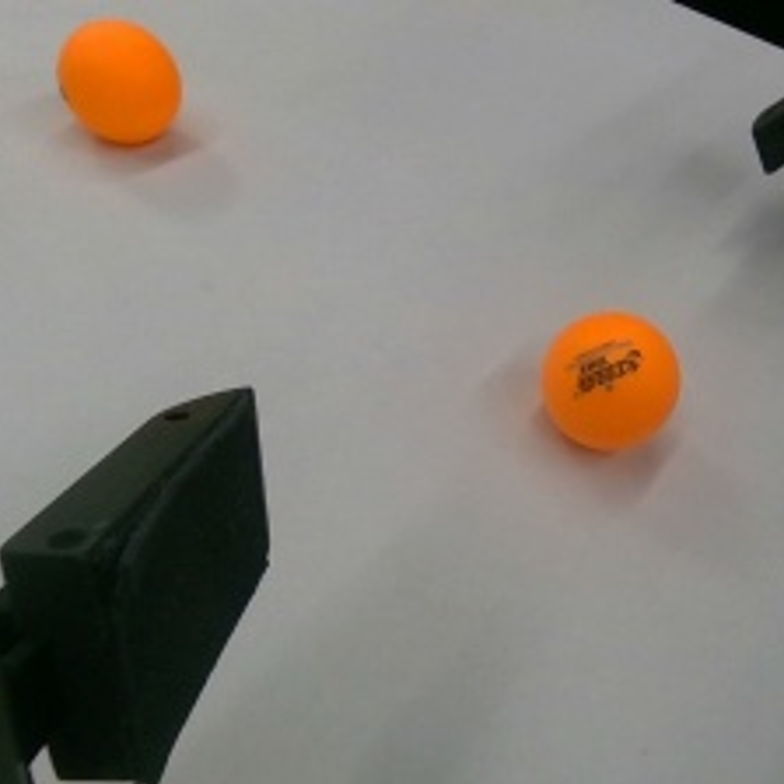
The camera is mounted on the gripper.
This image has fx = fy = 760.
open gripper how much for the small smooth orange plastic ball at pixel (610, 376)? 3.8 centimetres
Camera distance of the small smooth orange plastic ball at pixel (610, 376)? 20.3 centimetres
